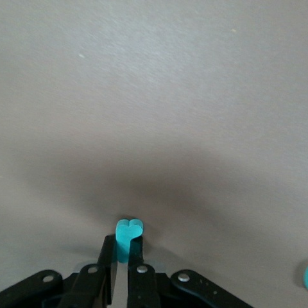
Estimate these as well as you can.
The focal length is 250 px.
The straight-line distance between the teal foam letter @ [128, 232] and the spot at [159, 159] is 47 mm.
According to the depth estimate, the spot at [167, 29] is 139 mm from the camera.
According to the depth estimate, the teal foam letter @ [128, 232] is 149 mm from the camera.
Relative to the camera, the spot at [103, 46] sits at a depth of 140 mm.
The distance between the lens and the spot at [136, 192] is 154 mm.
